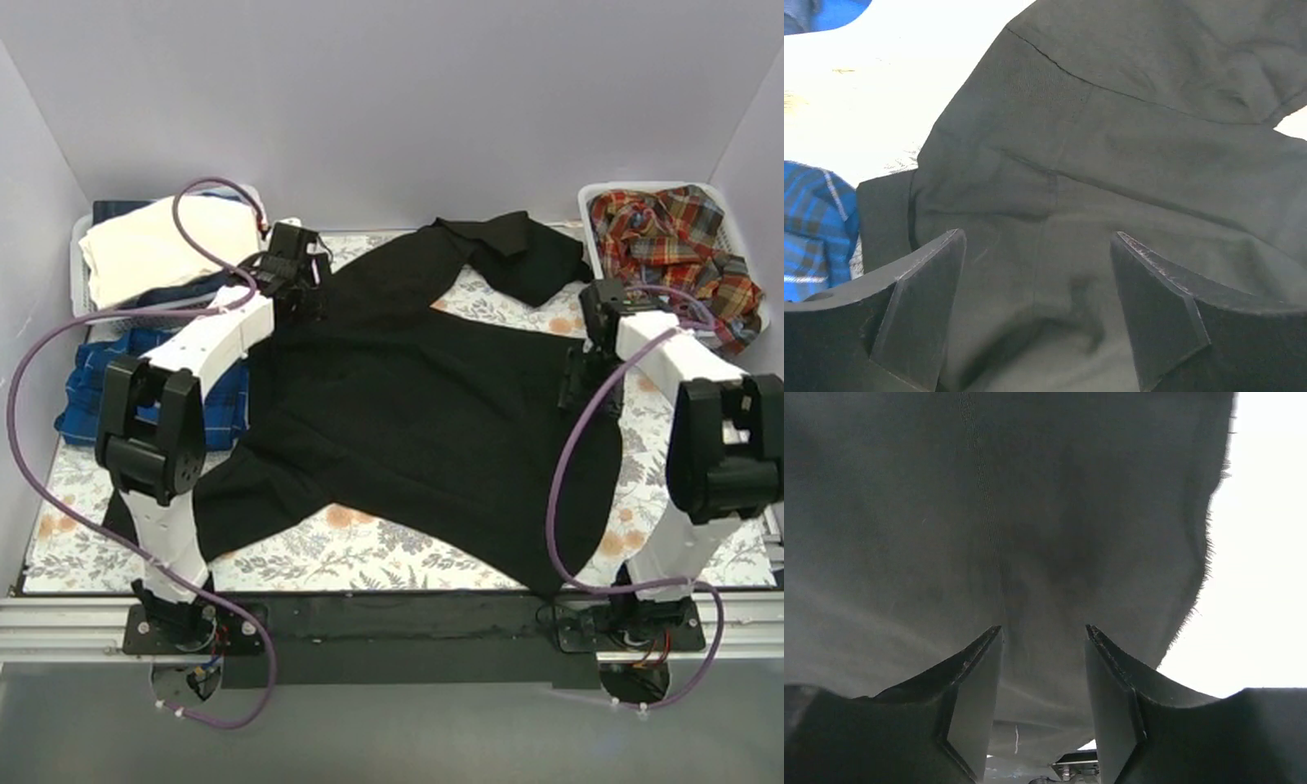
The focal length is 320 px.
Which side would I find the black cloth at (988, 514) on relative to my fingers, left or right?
left
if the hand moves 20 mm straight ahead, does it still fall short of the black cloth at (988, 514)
yes
